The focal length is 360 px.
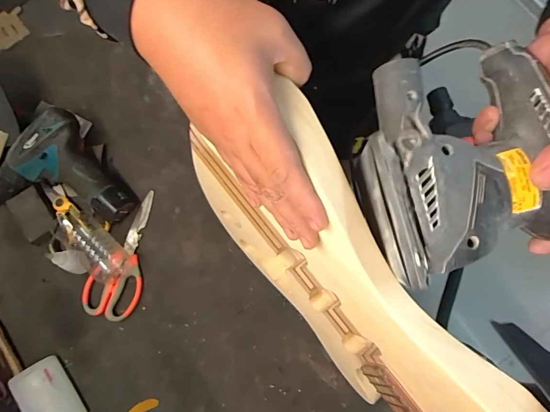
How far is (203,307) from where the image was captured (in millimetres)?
530

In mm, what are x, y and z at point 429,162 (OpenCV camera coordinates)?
(105, -29, 244)

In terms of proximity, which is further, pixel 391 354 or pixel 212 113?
pixel 391 354

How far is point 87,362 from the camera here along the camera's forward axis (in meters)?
0.520

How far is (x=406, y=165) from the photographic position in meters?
0.238

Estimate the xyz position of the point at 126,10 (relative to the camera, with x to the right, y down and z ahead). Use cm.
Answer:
(-9.8, -12.9, 25.2)

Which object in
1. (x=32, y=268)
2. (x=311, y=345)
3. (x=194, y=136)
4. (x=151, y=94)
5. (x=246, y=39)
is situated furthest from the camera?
(x=151, y=94)

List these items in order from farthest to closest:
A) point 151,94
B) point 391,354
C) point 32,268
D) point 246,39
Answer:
point 151,94
point 32,268
point 391,354
point 246,39

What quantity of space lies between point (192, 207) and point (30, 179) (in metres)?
0.254

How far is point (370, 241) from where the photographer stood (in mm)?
269

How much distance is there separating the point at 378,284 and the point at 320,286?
0.102 metres

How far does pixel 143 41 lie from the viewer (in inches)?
10.21

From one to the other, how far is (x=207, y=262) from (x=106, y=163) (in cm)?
23.7

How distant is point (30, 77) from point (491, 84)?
2.386ft

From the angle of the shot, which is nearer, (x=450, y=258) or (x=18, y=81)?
(x=450, y=258)

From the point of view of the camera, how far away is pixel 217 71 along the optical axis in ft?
0.777

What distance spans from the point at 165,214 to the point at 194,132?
210 millimetres

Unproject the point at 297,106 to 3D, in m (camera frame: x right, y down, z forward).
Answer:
(0.016, -0.070, 0.260)

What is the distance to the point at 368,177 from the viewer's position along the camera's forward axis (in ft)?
0.919

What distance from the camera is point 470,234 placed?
0.788 feet

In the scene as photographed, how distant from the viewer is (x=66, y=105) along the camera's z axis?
64.7 centimetres

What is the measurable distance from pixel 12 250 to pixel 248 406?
44.2cm

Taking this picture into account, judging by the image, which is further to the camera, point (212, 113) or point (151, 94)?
point (151, 94)
